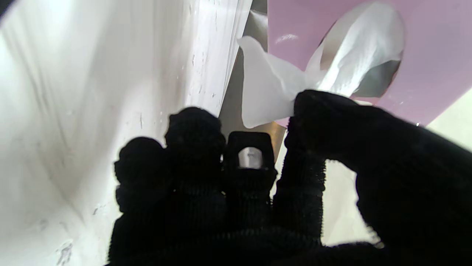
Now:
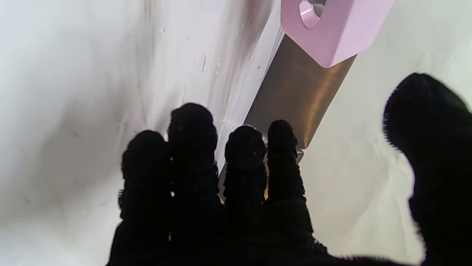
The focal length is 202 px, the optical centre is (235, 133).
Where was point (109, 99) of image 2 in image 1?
[11, 208]
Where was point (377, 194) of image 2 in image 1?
[346, 199]
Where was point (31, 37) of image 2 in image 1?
out of view
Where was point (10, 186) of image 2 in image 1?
out of view
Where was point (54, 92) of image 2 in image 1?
out of view
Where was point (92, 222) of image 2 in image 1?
out of view
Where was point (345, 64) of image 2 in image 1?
hidden
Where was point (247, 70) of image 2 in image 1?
[200, 103]
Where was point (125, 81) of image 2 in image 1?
[31, 181]
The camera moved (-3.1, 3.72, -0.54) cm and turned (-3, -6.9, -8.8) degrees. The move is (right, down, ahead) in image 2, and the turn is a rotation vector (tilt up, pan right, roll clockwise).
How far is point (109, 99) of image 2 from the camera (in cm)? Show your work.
In image 1: (11, 208)
Lens distortion: too large to triangulate
Depth by eye ≈ 12.5 cm
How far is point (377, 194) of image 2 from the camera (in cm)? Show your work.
In image 1: (346, 199)
Lens distortion: small
With the camera's turn undone = (346, 199) rotated by (3, 6.9, 8.8) degrees = (366, 211)
Parallax in y = 211 - 194 = 17 px
Pixels from centre = 211 - 133 = 78 px
Depth = (focal length × move down - pixels from centre × move ahead) / parallax = (202 × 3.72 - 78 × (-0.54)) / 17 = (751.44 - (-42.12)) / 17 = 793.56 / 17 = 46.7 cm
